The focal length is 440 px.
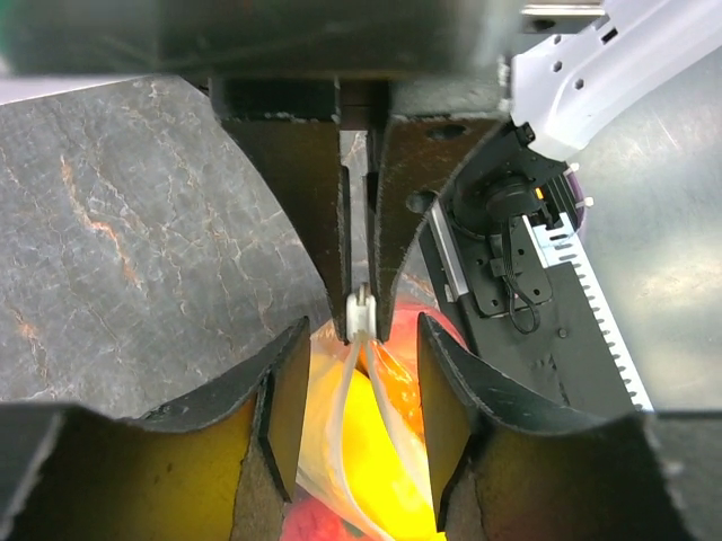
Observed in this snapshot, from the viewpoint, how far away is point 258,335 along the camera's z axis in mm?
393

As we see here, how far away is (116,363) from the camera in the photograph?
385mm

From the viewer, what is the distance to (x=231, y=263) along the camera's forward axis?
417 millimetres

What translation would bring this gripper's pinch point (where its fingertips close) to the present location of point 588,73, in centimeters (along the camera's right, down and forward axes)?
(12.9, -13.3, 10.2)

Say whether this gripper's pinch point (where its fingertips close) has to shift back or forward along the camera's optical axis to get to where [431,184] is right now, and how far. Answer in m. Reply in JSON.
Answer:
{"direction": "back", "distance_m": 0.043}

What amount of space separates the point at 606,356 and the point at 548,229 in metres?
0.128

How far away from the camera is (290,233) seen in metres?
0.427

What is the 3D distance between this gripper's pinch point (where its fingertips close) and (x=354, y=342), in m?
0.007

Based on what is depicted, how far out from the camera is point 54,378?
38.1 cm

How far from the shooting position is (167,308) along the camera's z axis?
402 millimetres

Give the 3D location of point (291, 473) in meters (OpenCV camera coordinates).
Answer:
(-0.019, 0.050, 0.109)

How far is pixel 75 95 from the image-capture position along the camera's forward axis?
48.6 centimetres

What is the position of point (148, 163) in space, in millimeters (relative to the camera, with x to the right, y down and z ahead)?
(-226, -112, 455)

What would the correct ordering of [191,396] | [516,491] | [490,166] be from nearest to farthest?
1. [516,491]
2. [191,396]
3. [490,166]

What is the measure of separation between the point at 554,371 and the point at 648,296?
0.388 feet

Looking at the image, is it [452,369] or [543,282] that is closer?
[452,369]

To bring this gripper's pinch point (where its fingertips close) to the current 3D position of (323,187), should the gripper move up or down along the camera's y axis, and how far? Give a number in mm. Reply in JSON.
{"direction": "up", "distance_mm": 39}

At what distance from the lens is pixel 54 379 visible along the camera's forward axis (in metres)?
0.381

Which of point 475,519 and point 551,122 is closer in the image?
point 475,519

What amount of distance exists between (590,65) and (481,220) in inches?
6.12

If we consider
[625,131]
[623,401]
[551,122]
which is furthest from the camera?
[625,131]

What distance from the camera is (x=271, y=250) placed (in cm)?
42.1

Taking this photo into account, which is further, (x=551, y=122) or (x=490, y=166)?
(x=490, y=166)

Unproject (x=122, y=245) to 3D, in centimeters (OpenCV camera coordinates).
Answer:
(-23.6, -2.6, 42.3)

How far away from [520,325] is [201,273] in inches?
11.63

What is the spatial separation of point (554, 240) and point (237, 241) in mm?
304

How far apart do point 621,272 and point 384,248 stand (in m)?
0.365
